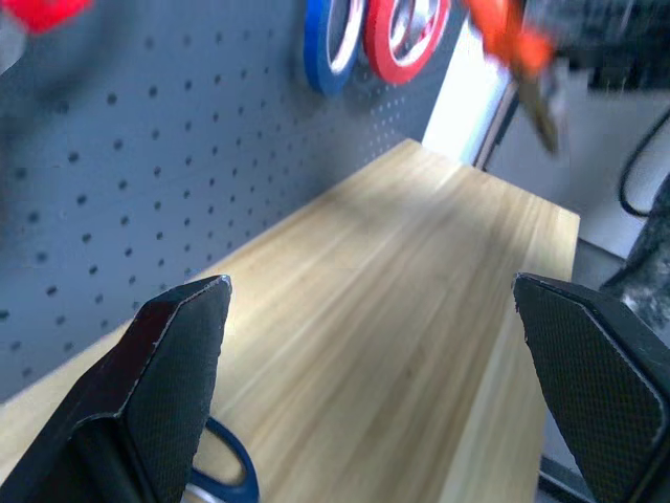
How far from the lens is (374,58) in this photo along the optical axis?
360 mm

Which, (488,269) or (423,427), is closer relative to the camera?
(423,427)

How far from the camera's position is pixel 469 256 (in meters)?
0.45

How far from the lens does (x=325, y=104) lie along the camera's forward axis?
38.2 centimetres

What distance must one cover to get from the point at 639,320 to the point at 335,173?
0.42 meters

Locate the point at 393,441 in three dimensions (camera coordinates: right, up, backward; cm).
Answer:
(3.9, -11.9, -26.0)

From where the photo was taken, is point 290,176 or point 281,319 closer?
point 281,319

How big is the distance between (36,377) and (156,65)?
0.20m

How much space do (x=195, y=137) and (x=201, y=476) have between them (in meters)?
0.20

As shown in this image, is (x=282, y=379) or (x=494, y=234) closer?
(x=282, y=379)

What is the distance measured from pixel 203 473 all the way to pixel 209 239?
0.558 ft

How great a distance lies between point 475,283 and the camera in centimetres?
41.1

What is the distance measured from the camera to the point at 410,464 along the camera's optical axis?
251 millimetres

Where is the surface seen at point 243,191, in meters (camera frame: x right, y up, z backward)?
(-0.072, 0.051, -0.337)

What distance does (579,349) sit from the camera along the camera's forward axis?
7.6 centimetres

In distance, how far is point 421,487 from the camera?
240mm

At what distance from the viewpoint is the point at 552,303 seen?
3.36 inches
